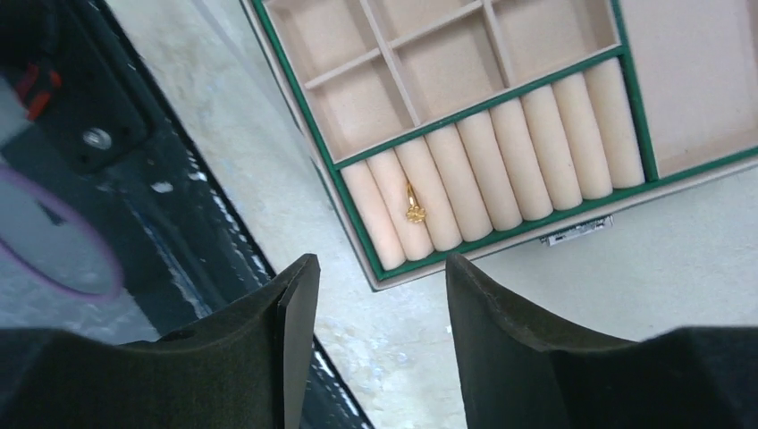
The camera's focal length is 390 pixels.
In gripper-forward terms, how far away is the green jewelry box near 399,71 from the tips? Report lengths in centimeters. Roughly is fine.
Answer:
9 cm ahead.
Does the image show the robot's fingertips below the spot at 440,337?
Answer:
No.
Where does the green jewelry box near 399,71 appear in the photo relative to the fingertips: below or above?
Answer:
The green jewelry box near 399,71 appears above the fingertips in the photo.
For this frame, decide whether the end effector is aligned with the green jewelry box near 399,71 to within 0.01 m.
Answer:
no
